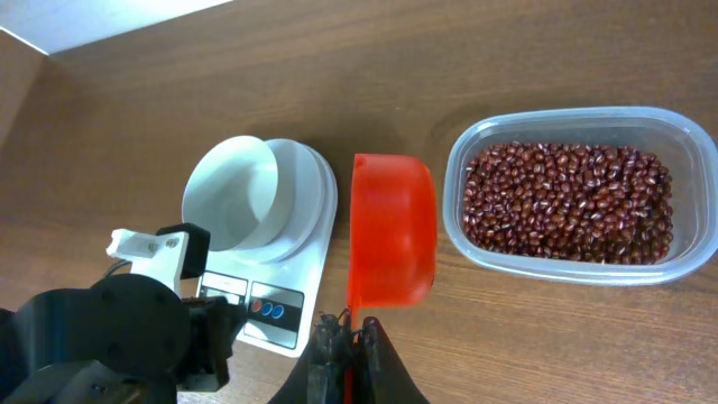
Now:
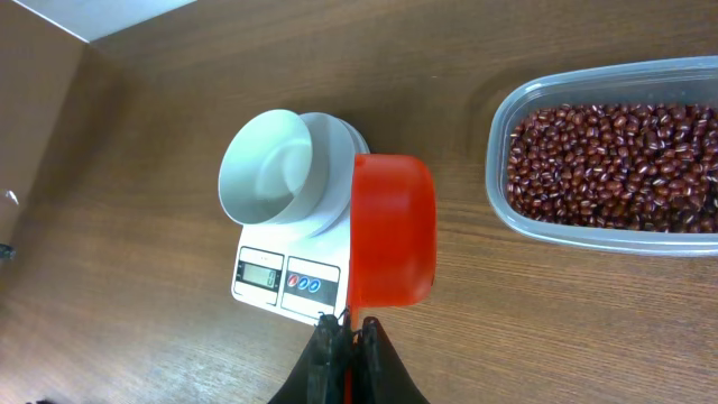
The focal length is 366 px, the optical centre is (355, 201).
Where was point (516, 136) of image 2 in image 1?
[471, 169]
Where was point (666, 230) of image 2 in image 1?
[603, 261]
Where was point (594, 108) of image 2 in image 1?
[540, 146]
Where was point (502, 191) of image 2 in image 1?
[458, 221]
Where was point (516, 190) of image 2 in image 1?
[471, 220]
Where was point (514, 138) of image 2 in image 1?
[469, 171]
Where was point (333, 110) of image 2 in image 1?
[300, 136]
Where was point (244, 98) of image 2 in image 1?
[211, 120]
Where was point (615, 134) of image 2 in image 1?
[558, 170]
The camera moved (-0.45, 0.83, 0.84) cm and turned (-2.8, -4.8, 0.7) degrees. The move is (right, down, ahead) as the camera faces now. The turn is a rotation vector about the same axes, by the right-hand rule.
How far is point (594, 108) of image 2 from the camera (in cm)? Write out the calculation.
In image 1: (540, 146)
Lens distortion: small
Without the rotation = (540, 146) rotated by (2.8, 4.8, -0.7) degrees = (581, 122)
Parallax in y = 122 - 108 = 14 px
Pixels from centre = 122 - 201 = -79 px
Depth = (focal length * move down - pixels from centre * move ahead) / parallax = (366 * 0.83 - (-79) * 0.84) / 14 = (303.78 - (-66.36)) / 14 = 370.14 / 14 = 26.4 cm
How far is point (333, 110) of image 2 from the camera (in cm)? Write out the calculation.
In image 1: (300, 136)
Lens distortion: small
Without the rotation = (300, 136) rotated by (2.8, 4.8, -0.7) degrees = (330, 119)
Parallax in y = 119 - 110 = 9 px, too small to triangulate
Depth ≈ 44.8 cm
